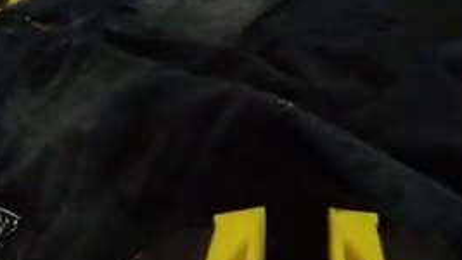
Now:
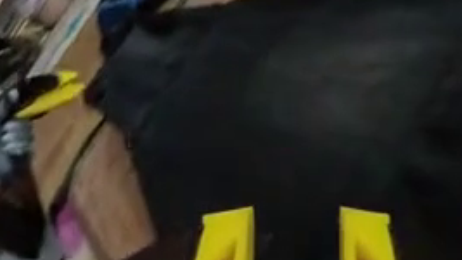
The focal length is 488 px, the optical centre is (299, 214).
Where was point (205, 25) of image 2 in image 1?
out of view
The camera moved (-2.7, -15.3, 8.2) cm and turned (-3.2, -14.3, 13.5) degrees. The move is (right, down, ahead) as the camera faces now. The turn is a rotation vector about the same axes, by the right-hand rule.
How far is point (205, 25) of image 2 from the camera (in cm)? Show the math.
Match in image 1: out of view, so can't triangulate
Depth by eye ≈ 69.2 cm
